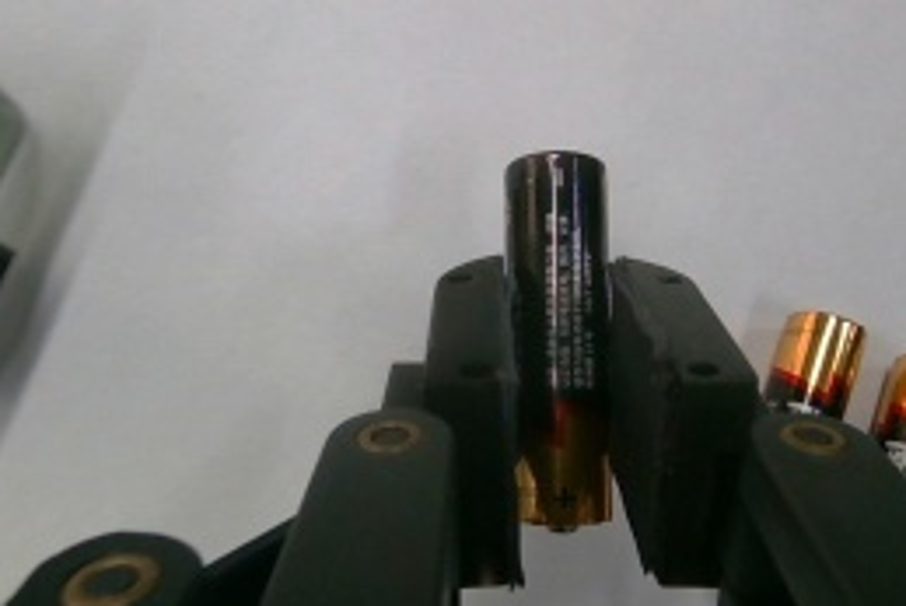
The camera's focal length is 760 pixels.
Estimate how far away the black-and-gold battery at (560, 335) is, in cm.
10.9
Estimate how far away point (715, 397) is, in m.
0.081
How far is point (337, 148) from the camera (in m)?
0.139
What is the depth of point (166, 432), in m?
0.130
